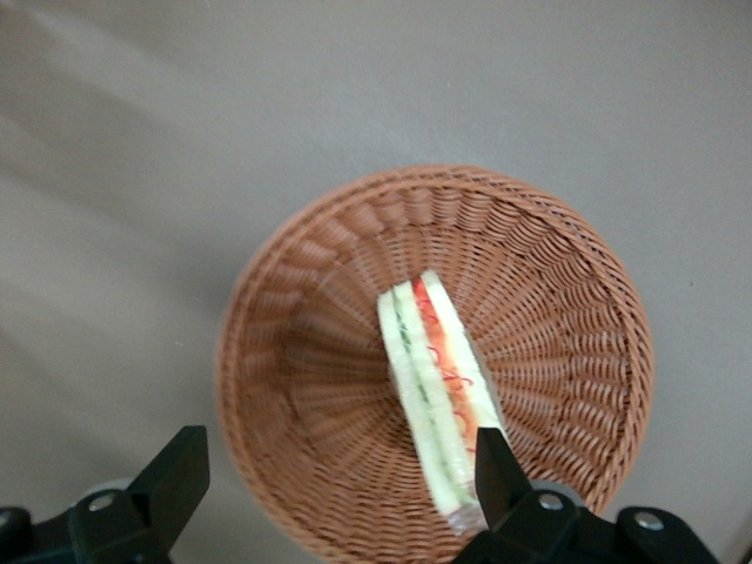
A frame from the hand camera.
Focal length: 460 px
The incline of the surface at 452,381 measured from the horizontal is 41°.
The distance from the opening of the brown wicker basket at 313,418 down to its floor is 4.5 cm.
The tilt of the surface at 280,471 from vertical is 36°.
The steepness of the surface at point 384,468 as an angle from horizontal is 3°.
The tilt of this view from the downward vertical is 6°.
